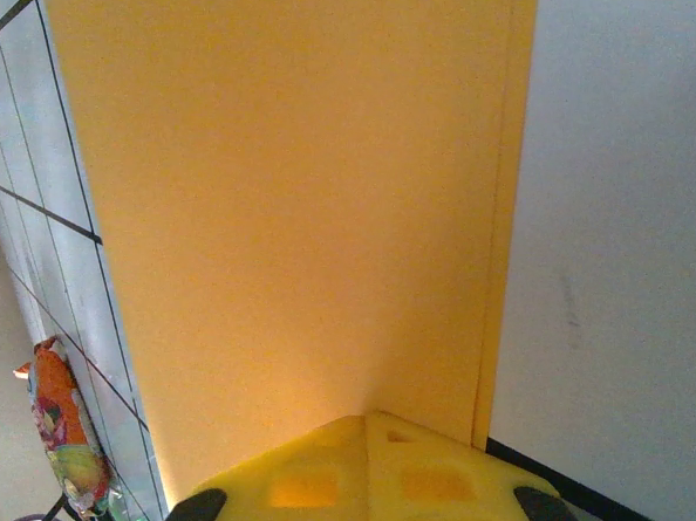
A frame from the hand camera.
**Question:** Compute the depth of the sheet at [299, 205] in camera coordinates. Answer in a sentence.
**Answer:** The sheet at [299, 205] sits about 8.7cm away.

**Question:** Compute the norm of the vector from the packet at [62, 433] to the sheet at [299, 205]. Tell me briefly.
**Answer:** About 37.5cm apart.

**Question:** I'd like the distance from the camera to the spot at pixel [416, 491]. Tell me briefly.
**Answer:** Estimated at 6.9cm.

